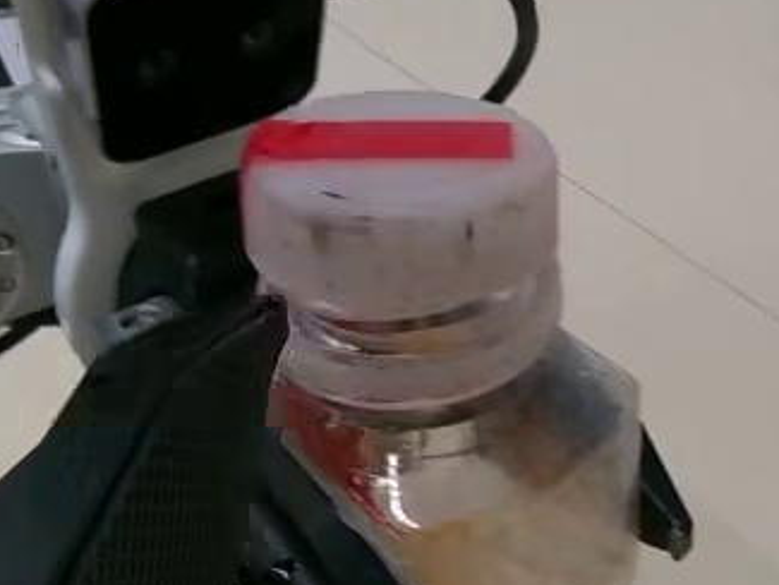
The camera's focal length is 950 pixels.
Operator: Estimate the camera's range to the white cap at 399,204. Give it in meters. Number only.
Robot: 0.101
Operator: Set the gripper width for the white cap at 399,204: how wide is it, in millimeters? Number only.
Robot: 36
